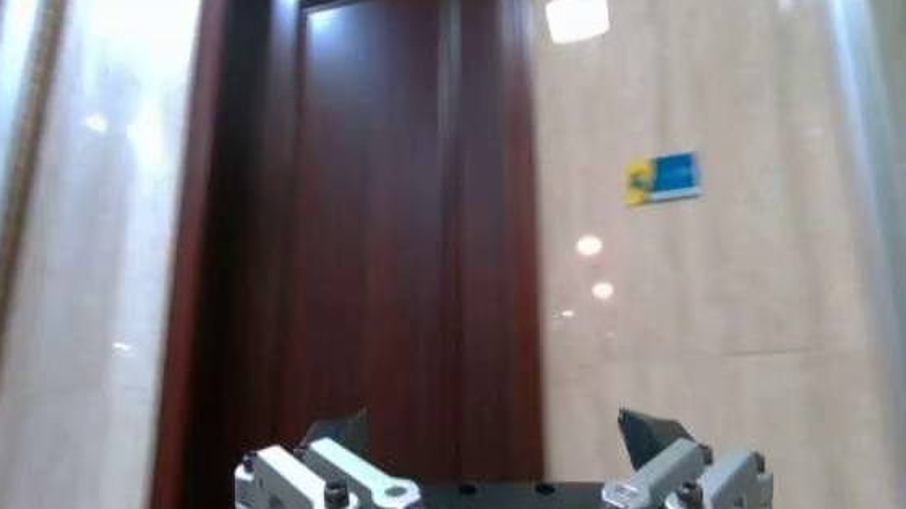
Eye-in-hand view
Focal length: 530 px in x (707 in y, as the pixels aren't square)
### Tell me how far into the scene the blue-and-yellow sticker @ (x=668, y=177) sits, measured from the camera.
(A) 92 cm
(B) 47 cm
(C) 352 cm
(D) 180 cm
A

### I'm curious how long the blue-and-yellow sticker @ (x=668, y=177) is.
(A) 6 cm
(B) 12 cm
(C) 26 cm
(D) 3 cm
B

